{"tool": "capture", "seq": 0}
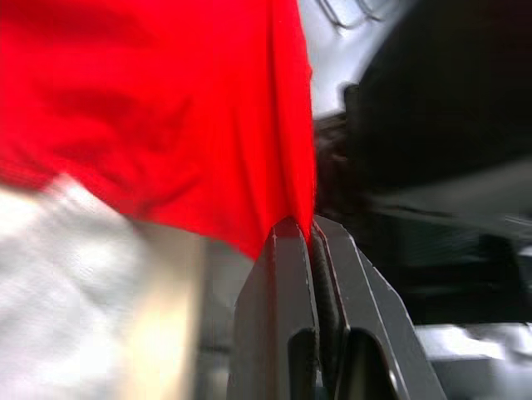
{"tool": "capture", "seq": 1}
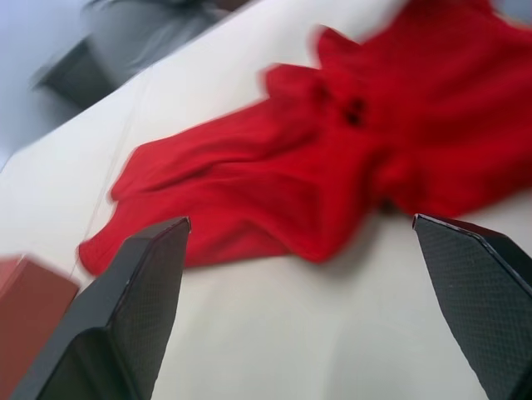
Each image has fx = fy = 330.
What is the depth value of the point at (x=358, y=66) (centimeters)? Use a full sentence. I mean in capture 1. Along the camera's viewing axis, the point at (x=358, y=66) is 25.4 cm out.
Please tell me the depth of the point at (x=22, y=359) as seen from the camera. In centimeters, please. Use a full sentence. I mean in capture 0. The distance between the lens and the point at (x=22, y=359) is 12.9 cm.
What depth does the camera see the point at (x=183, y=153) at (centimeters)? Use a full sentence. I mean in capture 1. The z-distance from the camera to the point at (x=183, y=153) is 31.9 cm.
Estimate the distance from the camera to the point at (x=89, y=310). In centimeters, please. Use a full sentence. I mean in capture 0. Measured from the camera, the point at (x=89, y=310) is 14.6 cm away.
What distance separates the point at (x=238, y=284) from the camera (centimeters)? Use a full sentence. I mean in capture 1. The distance from the camera to the point at (x=238, y=284) is 19.5 cm.
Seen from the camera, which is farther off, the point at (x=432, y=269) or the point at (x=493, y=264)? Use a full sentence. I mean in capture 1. Of the pair the point at (x=432, y=269) and the point at (x=493, y=264), the one farther out is the point at (x=432, y=269).
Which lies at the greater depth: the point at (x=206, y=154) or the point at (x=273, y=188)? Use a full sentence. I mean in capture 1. Checking the point at (x=206, y=154) against the point at (x=273, y=188), the farther from the camera turns out to be the point at (x=206, y=154).
